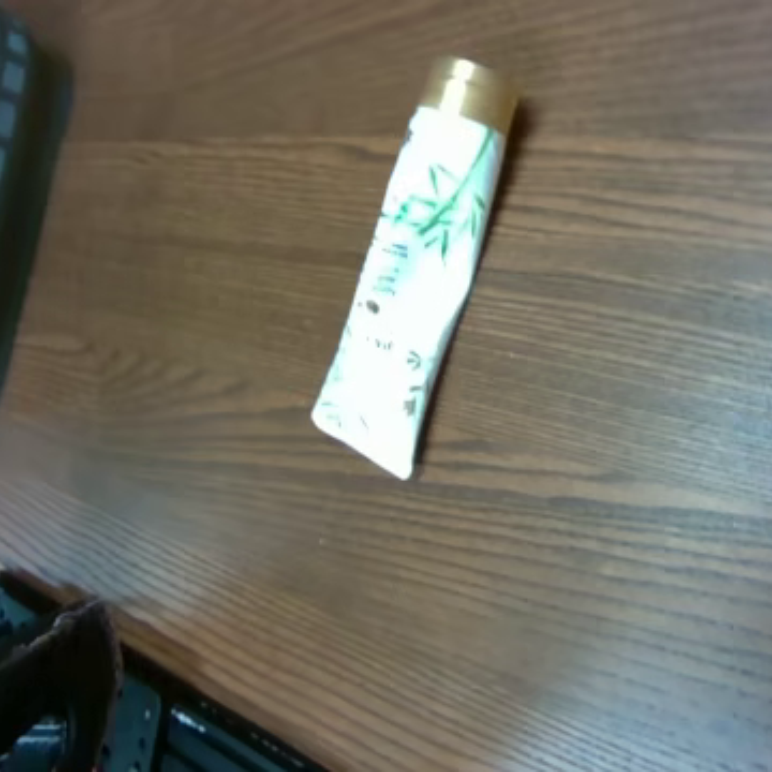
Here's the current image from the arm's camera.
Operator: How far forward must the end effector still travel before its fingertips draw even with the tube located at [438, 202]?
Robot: 28.2cm.
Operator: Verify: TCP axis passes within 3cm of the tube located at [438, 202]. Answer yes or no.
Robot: Yes.
